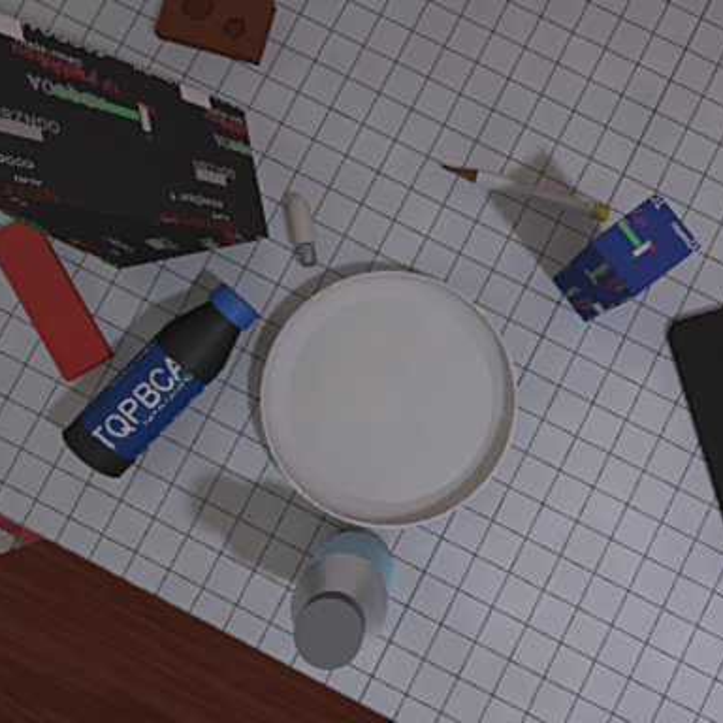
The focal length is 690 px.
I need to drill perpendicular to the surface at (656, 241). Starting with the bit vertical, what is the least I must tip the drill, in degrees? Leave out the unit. 0
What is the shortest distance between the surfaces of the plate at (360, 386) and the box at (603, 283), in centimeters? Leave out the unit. 5
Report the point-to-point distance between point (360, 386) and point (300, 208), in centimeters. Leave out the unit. 12
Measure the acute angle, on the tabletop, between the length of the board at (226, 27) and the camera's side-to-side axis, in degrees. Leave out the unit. 16
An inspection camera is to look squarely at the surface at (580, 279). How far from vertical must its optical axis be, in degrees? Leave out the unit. 90
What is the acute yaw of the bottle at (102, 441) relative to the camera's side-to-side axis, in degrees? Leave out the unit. 47
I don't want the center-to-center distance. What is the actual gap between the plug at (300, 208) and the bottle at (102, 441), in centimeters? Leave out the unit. 4
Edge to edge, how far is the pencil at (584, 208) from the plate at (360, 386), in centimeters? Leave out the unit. 7
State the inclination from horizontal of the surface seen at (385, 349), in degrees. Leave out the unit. 0
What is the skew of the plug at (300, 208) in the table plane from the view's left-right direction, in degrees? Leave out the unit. 79
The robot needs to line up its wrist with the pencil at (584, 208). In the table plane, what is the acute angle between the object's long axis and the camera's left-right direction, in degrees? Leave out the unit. 17
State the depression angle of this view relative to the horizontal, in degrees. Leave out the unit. 84
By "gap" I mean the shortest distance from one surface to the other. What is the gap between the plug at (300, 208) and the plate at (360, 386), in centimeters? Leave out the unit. 2
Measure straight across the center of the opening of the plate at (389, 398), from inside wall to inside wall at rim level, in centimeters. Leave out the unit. 15
